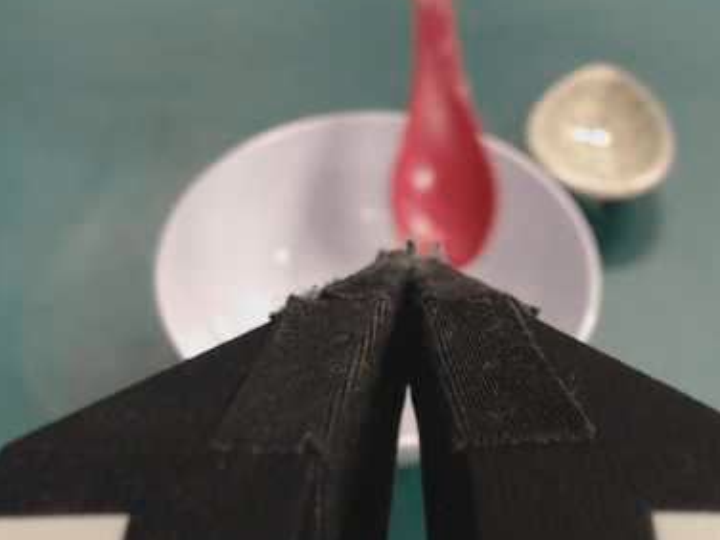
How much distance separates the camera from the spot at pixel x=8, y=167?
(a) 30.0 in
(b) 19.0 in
b
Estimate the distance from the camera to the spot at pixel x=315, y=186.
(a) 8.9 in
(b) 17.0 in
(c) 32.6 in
b
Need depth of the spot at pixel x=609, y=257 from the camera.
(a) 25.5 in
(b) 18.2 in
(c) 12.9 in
b
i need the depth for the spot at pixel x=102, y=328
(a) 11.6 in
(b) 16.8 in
b
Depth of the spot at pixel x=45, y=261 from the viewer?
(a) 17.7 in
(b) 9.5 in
a
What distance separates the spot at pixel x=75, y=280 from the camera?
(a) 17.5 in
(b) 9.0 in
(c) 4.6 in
a
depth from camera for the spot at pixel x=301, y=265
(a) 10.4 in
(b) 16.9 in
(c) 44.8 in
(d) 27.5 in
b
